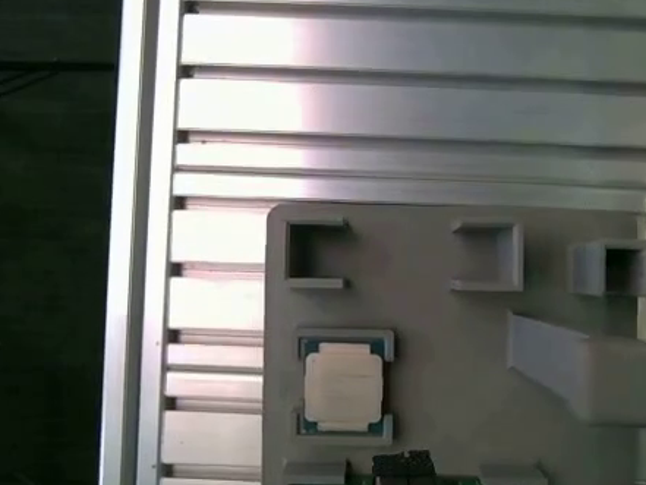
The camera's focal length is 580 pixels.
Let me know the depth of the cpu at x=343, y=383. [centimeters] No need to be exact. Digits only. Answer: 32
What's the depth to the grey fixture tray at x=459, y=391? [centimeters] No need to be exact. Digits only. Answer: 33
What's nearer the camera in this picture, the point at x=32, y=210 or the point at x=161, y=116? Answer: point at x=161, y=116
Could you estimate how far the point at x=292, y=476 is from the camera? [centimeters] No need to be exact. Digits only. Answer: 31
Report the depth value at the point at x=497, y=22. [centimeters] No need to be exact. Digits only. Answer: 34
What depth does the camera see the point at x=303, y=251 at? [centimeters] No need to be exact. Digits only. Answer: 34
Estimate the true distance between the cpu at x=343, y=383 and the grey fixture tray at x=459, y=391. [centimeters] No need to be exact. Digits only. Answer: 7
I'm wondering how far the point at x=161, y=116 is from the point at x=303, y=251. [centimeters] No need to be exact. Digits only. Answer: 12
